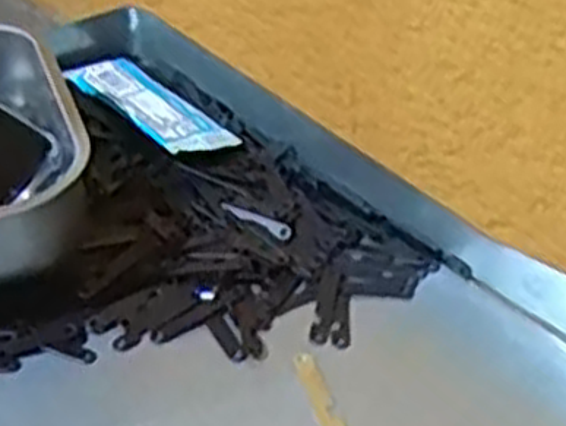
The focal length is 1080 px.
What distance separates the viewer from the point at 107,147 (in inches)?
23.65

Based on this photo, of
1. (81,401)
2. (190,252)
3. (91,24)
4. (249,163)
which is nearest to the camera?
(81,401)

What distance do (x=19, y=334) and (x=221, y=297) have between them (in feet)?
0.314

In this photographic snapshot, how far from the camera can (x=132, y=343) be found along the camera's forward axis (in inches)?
19.79

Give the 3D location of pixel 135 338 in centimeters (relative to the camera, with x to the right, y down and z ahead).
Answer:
(-6.9, 5.9, 50.4)

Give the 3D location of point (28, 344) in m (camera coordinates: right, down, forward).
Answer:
(-0.117, 0.061, 0.496)

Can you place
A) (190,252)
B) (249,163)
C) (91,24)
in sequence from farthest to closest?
(91,24) > (249,163) > (190,252)

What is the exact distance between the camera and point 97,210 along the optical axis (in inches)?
21.67

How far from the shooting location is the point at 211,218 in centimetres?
56.1

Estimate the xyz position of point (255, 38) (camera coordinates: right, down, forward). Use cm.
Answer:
(-4.9, -30.4, 189.0)

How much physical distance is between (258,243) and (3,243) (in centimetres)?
13.0

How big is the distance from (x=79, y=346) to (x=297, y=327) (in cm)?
10.1

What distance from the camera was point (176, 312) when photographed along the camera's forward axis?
51.5 cm

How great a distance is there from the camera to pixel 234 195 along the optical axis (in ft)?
1.888

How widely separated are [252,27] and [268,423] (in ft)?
4.885

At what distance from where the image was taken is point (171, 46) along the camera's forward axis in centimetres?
69.0

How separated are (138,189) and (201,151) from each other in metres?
0.042

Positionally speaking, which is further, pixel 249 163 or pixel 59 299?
pixel 249 163

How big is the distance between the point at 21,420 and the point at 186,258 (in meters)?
0.118

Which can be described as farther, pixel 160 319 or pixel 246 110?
pixel 246 110

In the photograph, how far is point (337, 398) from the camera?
46.7 cm

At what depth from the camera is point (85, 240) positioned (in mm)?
529

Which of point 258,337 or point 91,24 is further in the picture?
point 91,24
